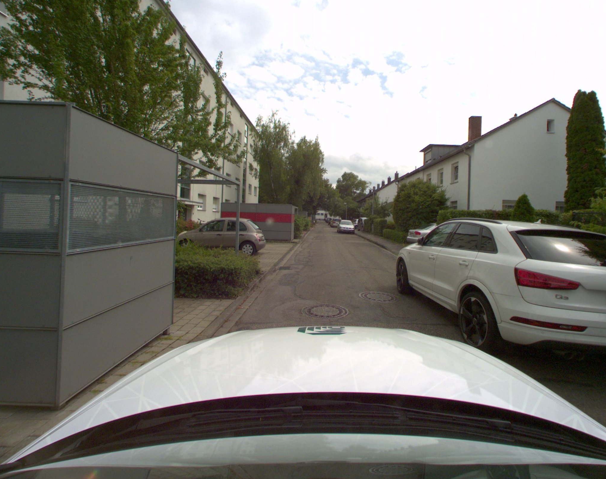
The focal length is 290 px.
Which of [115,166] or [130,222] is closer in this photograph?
[115,166]

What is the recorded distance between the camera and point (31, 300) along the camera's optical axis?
7.62 ft

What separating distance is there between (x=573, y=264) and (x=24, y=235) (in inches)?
188

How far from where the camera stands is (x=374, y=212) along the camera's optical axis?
31.3 meters

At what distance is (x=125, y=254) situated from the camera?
2.89m

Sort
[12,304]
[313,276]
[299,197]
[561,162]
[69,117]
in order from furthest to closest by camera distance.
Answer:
1. [299,197]
2. [561,162]
3. [313,276]
4. [12,304]
5. [69,117]

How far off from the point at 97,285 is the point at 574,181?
1990 cm

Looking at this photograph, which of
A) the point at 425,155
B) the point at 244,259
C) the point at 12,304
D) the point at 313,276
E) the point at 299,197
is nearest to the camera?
the point at 12,304

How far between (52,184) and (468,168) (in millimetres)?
19863

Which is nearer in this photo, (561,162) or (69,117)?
(69,117)

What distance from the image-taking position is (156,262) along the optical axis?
3401mm

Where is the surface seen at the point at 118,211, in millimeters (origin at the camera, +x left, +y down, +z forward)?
(1688, -263, 2749)

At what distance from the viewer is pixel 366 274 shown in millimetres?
7870

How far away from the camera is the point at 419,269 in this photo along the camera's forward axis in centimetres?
504

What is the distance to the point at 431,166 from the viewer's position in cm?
2341

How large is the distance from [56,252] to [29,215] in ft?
1.18

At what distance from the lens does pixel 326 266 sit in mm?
9133

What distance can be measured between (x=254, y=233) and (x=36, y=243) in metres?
9.61

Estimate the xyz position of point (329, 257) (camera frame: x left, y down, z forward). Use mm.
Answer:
(-1062, 662, 11125)

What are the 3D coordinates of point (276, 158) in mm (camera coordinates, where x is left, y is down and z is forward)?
(2699, -8631, 30573)

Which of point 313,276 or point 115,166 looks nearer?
point 115,166

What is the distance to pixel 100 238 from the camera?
2551 mm

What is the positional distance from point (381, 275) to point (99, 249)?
6589 mm
